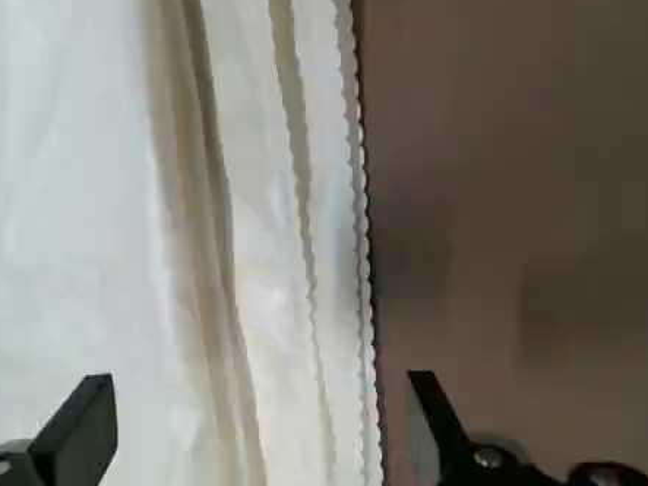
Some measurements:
The fabric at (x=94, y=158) is located 0.12 m from the end effector's fingertips.
